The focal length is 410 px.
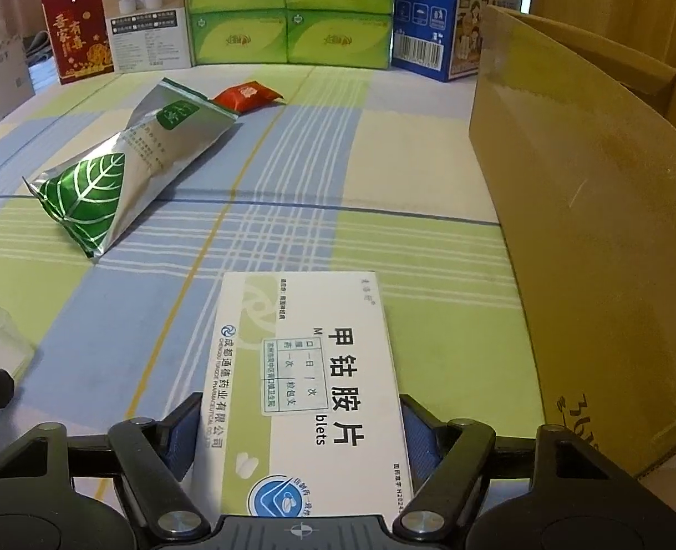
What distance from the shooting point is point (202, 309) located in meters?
0.204

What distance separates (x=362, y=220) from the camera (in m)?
0.265

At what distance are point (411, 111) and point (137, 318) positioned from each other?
33.1cm

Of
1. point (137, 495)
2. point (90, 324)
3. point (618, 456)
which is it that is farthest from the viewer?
point (90, 324)

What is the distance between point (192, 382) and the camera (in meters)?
0.173

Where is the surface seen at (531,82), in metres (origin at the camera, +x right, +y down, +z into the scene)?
(0.110, -0.108, 0.198)

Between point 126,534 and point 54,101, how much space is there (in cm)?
61.8

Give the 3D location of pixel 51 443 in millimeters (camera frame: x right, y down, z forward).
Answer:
(-60, 35, 67)

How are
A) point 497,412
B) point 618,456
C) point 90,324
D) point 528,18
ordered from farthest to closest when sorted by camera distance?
point 528,18
point 90,324
point 497,412
point 618,456

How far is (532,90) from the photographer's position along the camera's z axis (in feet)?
0.650

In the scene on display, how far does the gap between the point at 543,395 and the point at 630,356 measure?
7.0cm

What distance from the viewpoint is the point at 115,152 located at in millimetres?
247

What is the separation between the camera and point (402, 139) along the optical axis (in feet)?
1.153

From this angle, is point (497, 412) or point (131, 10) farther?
point (131, 10)

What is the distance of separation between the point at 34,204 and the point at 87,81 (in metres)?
0.349

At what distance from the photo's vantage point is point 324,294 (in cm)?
16.4

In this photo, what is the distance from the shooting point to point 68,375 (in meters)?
0.167

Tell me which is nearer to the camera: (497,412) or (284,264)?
(497,412)

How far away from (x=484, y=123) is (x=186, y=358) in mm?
282

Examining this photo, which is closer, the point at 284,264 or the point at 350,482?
the point at 350,482

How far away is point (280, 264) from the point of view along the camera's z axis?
0.232 metres

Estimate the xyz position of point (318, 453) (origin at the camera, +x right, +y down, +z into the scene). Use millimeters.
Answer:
(-5, 53, 115)
